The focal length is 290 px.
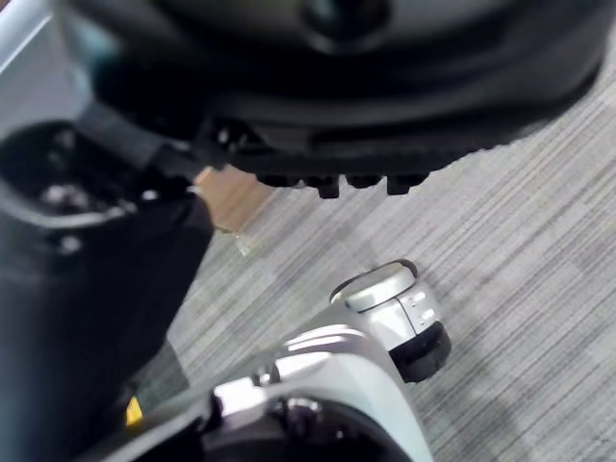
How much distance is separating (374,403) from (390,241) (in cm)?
48.5

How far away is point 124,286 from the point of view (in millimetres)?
76

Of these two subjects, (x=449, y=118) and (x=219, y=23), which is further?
(x=219, y=23)

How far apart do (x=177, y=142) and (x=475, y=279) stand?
2.073 ft

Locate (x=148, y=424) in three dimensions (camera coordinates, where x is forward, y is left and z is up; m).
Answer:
(0.090, 0.051, -0.056)

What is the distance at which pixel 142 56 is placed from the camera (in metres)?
0.062

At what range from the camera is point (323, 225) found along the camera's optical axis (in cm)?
71.1

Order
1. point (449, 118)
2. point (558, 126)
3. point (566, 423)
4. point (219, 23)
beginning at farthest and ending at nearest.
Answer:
point (558, 126) → point (566, 423) → point (219, 23) → point (449, 118)

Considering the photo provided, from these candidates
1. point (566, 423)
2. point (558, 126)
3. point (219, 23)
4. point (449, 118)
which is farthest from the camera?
point (558, 126)

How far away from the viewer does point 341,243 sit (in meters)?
0.690

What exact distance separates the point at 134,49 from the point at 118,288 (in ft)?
0.182

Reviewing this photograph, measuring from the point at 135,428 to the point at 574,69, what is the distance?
0.154 m

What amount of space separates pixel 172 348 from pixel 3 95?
0.636 metres

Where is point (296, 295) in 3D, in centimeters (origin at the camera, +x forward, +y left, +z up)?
(69.9, 4.5, -13.4)

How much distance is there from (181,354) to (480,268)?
739 millimetres

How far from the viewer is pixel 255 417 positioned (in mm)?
142

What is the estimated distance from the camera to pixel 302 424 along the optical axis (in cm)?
14.7

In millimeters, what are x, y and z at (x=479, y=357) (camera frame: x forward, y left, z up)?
(563, -310, -224)

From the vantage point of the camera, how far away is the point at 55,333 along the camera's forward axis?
0.224 ft

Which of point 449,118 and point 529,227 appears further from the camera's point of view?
point 529,227

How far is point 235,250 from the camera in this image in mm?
773

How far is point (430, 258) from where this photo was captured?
2.044 ft

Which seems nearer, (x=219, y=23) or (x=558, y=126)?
(x=219, y=23)
